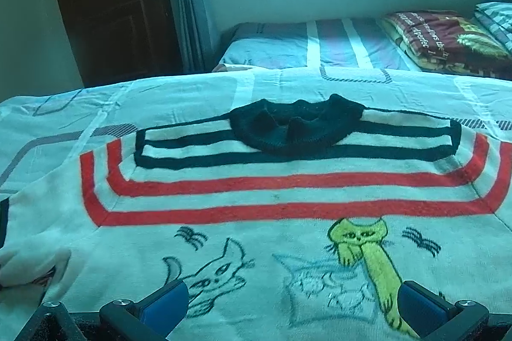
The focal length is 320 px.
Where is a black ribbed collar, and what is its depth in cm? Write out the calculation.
Location: (302, 127)
Opposite edges: (233, 131), (358, 122)
Span in the image = sqrt((358 - 233)^2 + (131 - 122)^2) = 125 px
Actual span ≈ 14.2 cm
Depth = focal length * actual span / span in the image = 320 * 14.2 / 125 = 36.4 cm
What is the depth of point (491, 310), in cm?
19.5
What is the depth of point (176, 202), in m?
0.29
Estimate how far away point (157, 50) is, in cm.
172.0
